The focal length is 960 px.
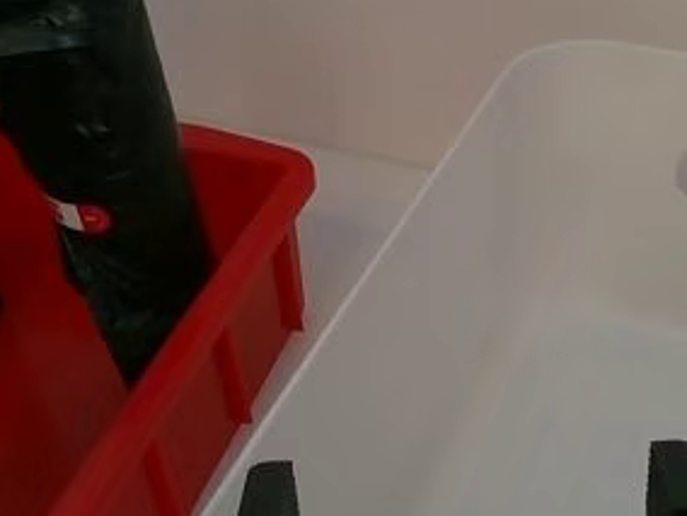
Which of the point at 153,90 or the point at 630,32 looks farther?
the point at 630,32

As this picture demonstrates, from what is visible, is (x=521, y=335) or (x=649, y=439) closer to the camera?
(x=649, y=439)

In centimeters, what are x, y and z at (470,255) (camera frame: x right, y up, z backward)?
(4.0, 0.1, -29.9)

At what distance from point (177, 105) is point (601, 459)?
290 mm

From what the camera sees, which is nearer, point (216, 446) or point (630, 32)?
point (216, 446)

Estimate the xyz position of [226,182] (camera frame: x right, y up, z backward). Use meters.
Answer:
(-0.043, 0.028, -0.361)

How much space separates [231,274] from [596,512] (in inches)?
5.52

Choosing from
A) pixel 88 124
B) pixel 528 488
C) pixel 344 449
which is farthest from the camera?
pixel 528 488

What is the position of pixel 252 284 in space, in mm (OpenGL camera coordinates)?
(-28, -8, -314)

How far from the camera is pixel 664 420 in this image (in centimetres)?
32.9

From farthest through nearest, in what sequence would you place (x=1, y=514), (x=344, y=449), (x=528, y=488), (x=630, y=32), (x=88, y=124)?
(x=630, y=32)
(x=1, y=514)
(x=528, y=488)
(x=88, y=124)
(x=344, y=449)

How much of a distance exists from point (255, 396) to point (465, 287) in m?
0.10

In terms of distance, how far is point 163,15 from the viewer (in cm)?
46.3

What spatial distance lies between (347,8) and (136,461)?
0.751 feet

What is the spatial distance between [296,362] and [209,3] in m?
0.18

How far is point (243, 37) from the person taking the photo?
45.2 centimetres

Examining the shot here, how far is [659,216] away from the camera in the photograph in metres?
0.33

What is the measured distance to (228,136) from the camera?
1.199 ft

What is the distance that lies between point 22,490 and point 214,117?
0.22 meters

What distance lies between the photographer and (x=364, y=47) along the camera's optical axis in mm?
427

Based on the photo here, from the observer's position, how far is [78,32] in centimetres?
25.6

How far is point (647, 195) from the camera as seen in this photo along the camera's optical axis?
1.081 feet

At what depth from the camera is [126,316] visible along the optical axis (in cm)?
32.3
